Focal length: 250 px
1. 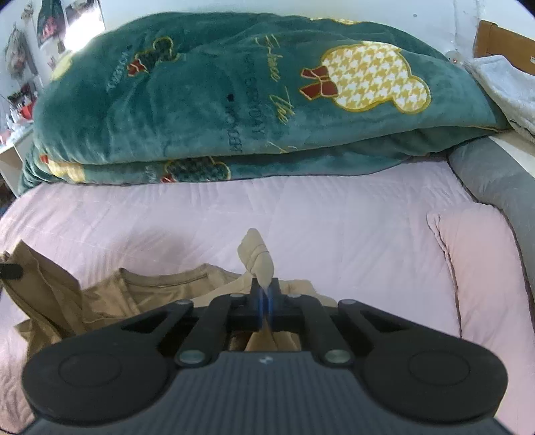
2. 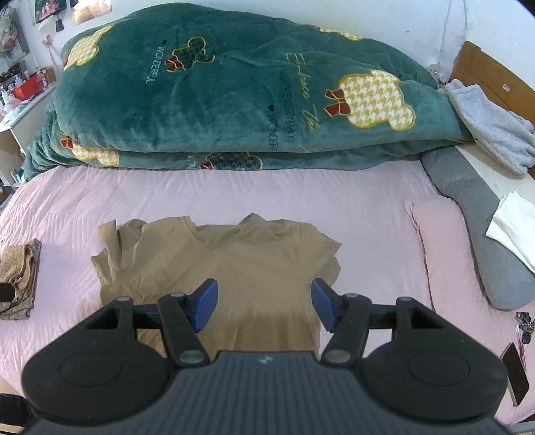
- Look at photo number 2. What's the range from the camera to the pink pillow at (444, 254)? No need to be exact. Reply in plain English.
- From where the picture was taken, the pink pillow at (444, 254) is about 50 centimeters away.
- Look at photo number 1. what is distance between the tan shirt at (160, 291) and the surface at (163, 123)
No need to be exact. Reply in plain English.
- The real-world distance between the tan shirt at (160, 291) and the surface at (163, 123) is approximately 33 centimeters.
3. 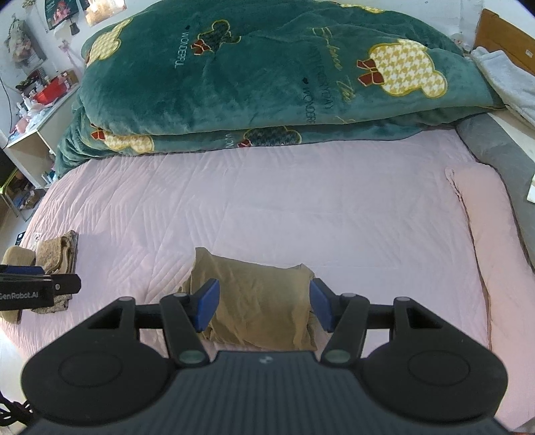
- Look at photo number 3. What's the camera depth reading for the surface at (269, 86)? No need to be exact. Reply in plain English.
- The estimated depth of the surface at (269, 86) from the camera is 55 centimeters.
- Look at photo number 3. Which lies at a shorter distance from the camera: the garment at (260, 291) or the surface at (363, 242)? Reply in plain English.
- Depth-wise, of the garment at (260, 291) and the surface at (363, 242), the nearer is the garment at (260, 291).
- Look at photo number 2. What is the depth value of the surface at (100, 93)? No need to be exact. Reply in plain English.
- The camera's distance to the surface at (100, 93) comes out to 52 centimeters.
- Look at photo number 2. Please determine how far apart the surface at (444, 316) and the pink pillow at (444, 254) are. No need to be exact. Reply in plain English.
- The 3D distance between the surface at (444, 316) and the pink pillow at (444, 254) comes to 16 centimeters.
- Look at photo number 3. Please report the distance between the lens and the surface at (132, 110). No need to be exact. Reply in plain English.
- From the look of it, the surface at (132, 110) is 57 centimeters from the camera.
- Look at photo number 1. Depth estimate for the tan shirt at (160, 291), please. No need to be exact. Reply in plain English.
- The camera sees the tan shirt at (160, 291) at a depth of 37 centimeters.
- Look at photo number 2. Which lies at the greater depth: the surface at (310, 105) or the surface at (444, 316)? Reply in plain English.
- Between the surface at (310, 105) and the surface at (444, 316), the object deeper in the scene is the surface at (310, 105).
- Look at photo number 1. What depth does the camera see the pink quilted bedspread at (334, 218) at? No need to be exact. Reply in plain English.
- The camera is separated from the pink quilted bedspread at (334, 218) by 45 centimeters.
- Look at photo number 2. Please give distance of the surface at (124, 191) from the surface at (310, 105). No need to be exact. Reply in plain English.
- A string stretched from the surface at (124, 191) to the surface at (310, 105) would measure 57 centimeters.
